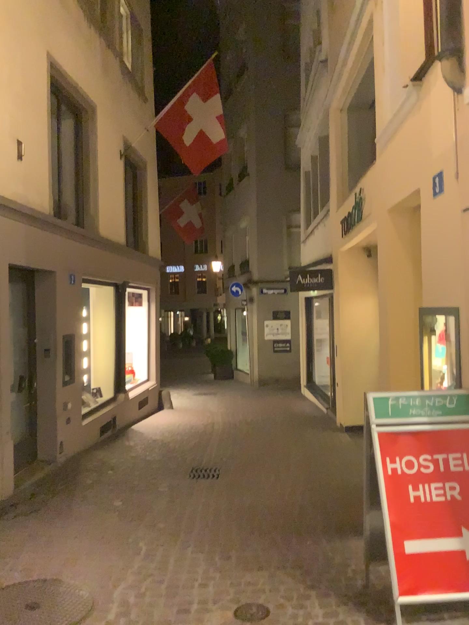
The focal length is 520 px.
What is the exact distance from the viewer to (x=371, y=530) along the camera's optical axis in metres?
3.47

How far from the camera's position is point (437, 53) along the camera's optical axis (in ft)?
10.5

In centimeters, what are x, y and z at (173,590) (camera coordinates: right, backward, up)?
(-35, -306, -168)

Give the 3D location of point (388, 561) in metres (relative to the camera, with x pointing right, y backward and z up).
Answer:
(0.82, -2.74, -1.35)

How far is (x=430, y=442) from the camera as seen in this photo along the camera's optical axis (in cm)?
294

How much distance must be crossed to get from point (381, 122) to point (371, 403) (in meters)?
2.71

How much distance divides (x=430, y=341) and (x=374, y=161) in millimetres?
1898

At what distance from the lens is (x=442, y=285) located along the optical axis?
12.4ft

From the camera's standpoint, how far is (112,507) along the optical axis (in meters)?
4.69

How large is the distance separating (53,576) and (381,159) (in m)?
4.25

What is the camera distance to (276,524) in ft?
13.8

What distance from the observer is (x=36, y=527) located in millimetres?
4188

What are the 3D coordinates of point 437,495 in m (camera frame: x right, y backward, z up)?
(1.13, -2.88, -1.05)

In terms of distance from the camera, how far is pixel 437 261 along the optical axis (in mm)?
3746

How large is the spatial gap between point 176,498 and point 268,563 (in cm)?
173

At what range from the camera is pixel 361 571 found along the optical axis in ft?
10.5
